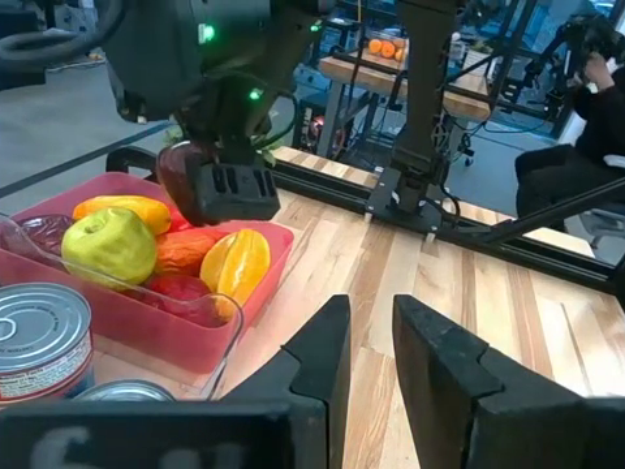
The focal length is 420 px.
If you measured straight from pixel (82, 369) to pixel (125, 416) with a ruler, what would you get?
0.336 metres
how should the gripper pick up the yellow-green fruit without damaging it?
Close slowly around its widest part with light force, then lift it straight up.
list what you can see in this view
A pink bin of fruit, a clear container with cans, a wooden table, dark gripper jaws, another robot arm, and a person in the background.
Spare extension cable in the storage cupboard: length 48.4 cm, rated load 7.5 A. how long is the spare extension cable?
The spare extension cable is 48.4 cm long.
Less than 0.2 metres between the lens and pixel (235, 242)? (Y/N)
N
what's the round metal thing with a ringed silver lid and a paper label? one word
Can
